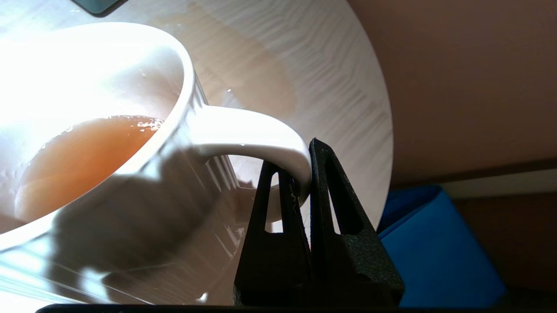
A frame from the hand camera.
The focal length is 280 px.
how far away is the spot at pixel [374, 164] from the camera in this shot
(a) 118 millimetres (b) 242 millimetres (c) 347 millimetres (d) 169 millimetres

(c)

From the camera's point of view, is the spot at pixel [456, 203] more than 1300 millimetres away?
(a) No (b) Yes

(a)

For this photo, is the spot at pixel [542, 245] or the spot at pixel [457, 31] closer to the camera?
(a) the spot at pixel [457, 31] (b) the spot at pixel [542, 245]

(a)

